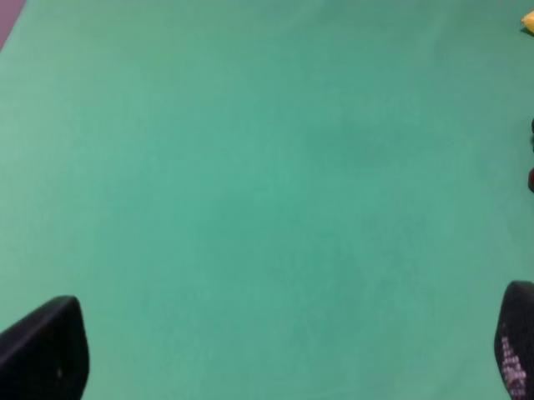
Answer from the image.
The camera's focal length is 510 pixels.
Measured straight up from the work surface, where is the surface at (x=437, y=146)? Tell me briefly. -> The surface at (x=437, y=146) is 0.0 in above the work surface.
